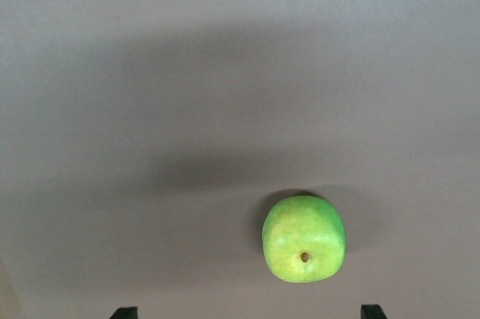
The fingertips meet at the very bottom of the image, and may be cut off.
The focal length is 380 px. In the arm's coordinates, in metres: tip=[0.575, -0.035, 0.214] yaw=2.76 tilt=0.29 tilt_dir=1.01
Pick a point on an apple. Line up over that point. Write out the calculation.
Apple: pixel (304, 241)
Going straight down, the gripper lands at: (273, 150)
Gap right in the picture ≈ 0.030 m
Gap up in the picture ≈ -0.063 m
Picture right, in the arm's axes = (cos(yaw), sin(yaw)) = (cos(2.76), sin(2.76)) = (-0.928, 0.372)
Picture up, in the arm's axes = (-sin(yaw), cos(yaw)) = (-0.372, -0.928)
Move = gap right × picture right + gap up × picture up = 0.030 × (-0.928, 0.372) + (-0.063) × (-0.372, -0.928) = (-0.004, 0.070) m
New position = tip + move = (0.575, -0.035) + (-0.004, 0.070) = (0.571, 0.035) m
Distance to move = √((-0.004)² + 0.070²) = 0.070 m
Lined up to begin with (within 0.02 m)? 0.070 ≥ 0.02, so no
